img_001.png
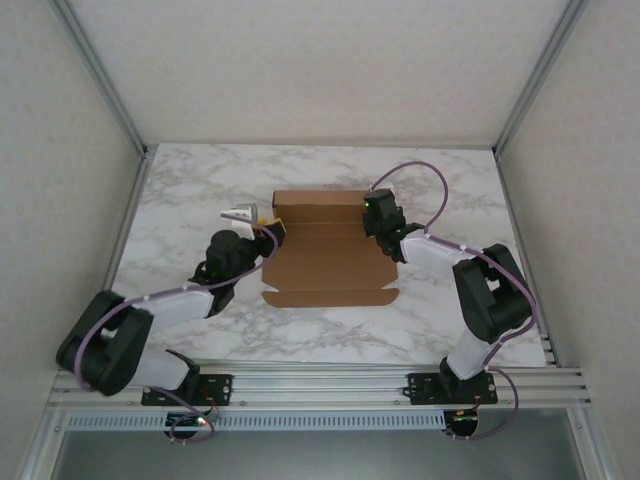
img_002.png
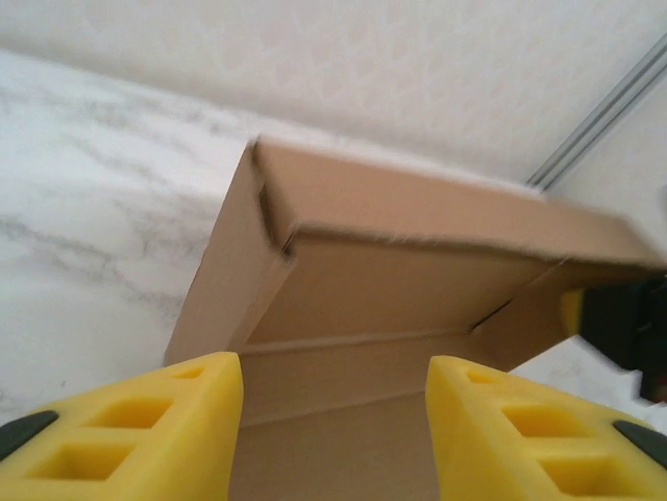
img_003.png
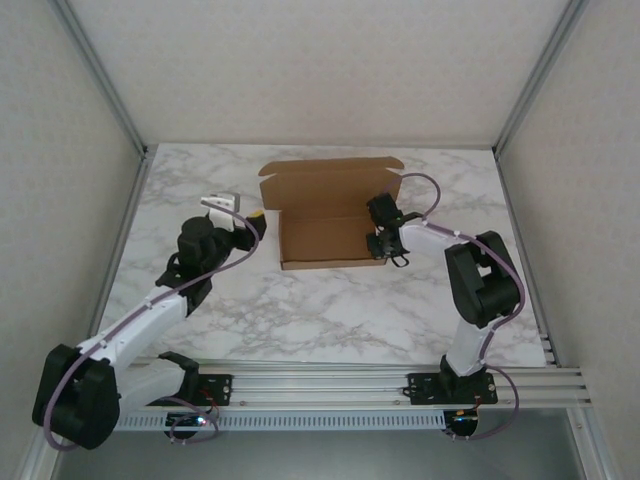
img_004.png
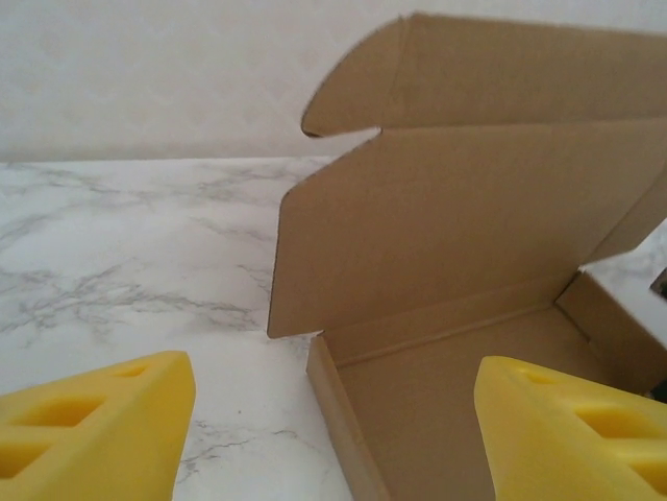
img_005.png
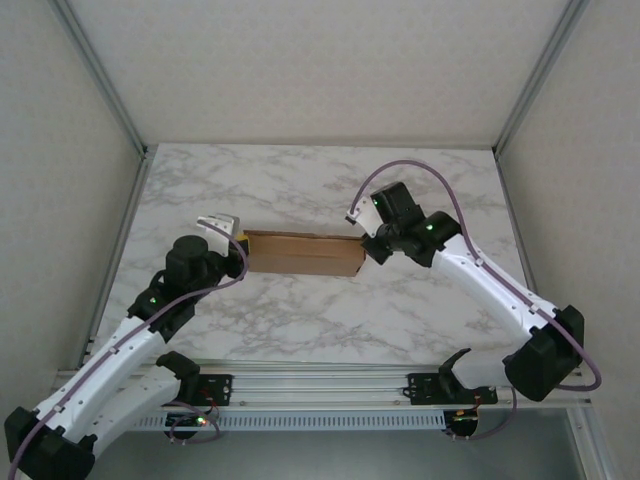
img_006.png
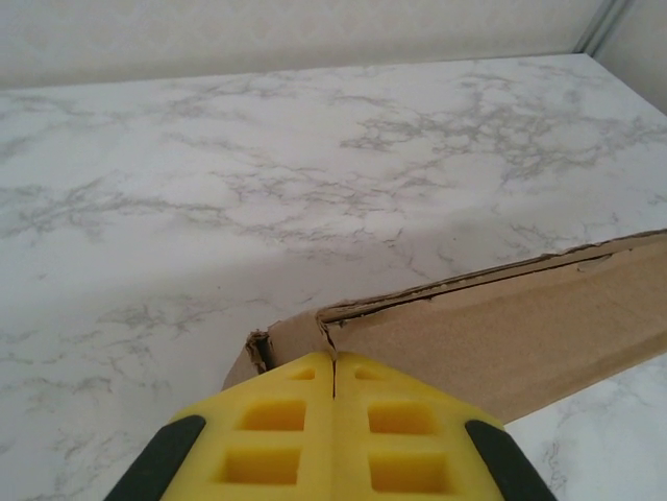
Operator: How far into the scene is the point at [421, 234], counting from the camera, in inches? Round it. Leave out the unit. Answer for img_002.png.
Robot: 6
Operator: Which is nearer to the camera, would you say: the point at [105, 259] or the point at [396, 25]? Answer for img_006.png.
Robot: point at [105, 259]
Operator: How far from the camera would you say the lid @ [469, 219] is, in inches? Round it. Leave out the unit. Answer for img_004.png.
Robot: 10
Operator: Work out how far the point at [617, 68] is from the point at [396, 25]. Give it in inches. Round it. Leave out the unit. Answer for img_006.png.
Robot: 18
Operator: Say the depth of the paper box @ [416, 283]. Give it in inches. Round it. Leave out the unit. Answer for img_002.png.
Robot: 10
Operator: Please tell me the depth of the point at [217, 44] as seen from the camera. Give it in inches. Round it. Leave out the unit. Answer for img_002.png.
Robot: 17
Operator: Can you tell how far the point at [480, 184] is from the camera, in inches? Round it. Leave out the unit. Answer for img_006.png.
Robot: 19
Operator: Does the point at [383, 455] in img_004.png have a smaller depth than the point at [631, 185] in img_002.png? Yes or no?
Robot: yes
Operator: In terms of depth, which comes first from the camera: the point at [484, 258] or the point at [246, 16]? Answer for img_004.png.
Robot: point at [484, 258]
